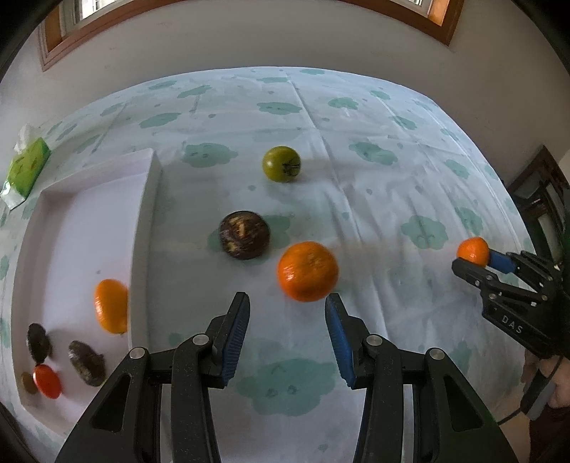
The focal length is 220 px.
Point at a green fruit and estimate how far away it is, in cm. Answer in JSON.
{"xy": [281, 161], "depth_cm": 18.8}
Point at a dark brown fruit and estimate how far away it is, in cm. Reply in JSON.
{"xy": [244, 233], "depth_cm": 15.6}
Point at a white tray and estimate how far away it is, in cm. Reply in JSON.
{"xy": [111, 222], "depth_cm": 17.0}
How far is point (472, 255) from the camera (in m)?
0.150
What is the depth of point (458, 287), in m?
0.175
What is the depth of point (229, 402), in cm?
11.8
